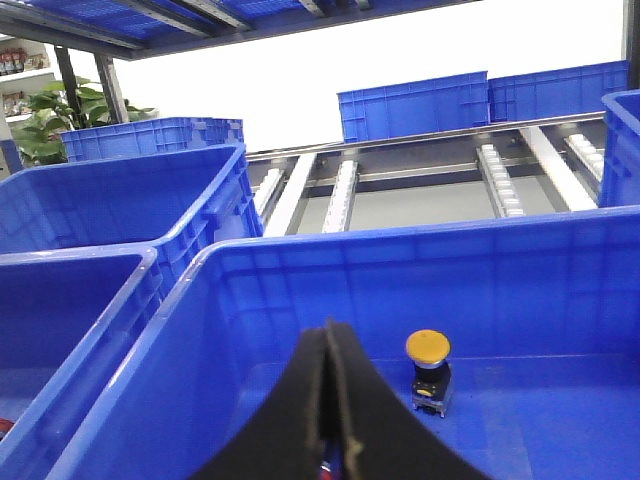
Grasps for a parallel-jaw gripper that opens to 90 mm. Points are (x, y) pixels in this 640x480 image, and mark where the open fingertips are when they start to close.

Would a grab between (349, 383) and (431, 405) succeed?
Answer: No

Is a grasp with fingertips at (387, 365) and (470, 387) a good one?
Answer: Yes

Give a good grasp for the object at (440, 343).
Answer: [[397, 368], [464, 367]]

